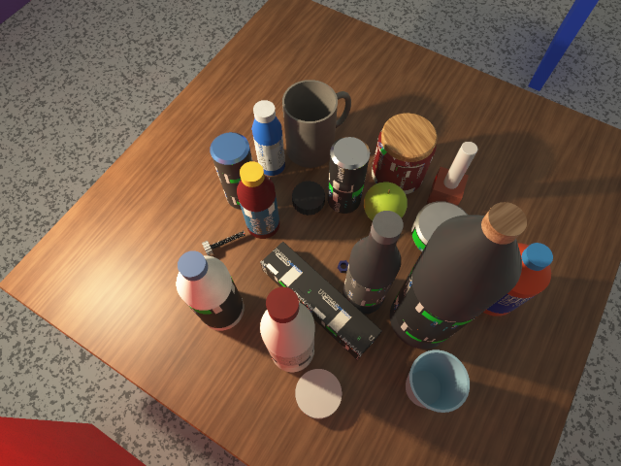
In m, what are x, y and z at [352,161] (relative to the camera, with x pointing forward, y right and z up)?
(0.586, 0.055, 0.094)

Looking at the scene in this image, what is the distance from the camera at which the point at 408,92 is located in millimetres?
808

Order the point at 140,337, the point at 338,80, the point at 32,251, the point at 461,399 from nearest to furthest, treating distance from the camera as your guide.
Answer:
the point at 461,399 < the point at 140,337 < the point at 32,251 < the point at 338,80

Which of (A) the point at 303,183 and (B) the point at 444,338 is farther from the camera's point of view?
(A) the point at 303,183

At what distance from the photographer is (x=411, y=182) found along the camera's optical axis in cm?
67.8

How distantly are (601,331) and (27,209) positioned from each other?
5.855ft

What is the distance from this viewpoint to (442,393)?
1.896 feet

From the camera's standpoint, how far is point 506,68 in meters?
1.688

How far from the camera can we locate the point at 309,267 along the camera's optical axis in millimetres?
629

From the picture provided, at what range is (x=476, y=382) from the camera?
23.48 inches

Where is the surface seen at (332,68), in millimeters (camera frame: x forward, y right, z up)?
(833, 41, 307)

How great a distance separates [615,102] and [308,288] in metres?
1.593

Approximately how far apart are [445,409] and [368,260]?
0.194 meters

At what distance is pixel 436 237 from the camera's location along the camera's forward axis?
423 mm

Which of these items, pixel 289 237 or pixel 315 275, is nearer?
pixel 315 275

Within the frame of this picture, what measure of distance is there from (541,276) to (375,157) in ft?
0.934

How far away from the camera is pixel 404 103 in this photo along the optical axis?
0.797 meters
